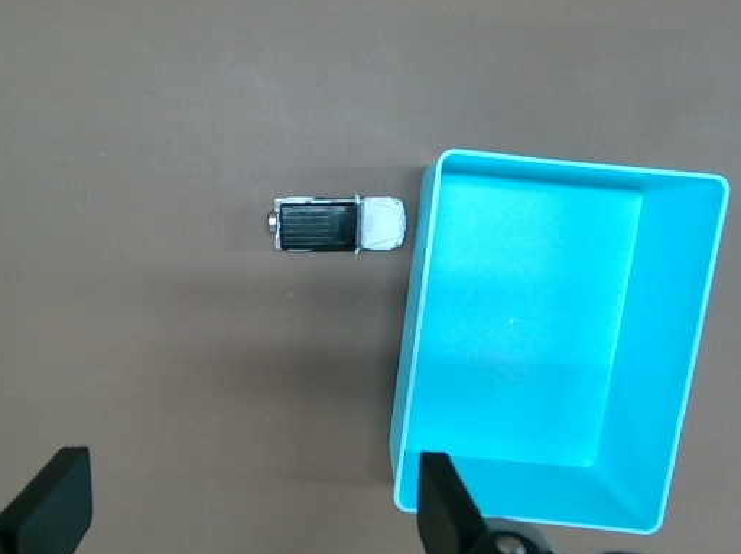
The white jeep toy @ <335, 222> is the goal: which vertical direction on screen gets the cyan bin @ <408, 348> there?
Up.
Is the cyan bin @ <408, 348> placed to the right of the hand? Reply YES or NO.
YES.
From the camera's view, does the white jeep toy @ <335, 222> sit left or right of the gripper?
Right.
